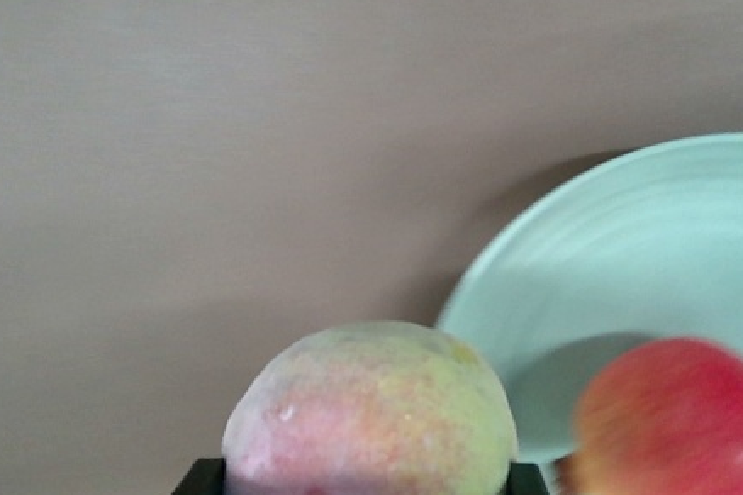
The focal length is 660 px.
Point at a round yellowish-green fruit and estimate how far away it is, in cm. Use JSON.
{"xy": [370, 441], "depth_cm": 14.3}
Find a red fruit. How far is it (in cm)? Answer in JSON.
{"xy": [691, 455], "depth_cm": 21.1}
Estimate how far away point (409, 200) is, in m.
0.265
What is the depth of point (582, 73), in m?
0.252
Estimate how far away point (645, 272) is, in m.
0.262
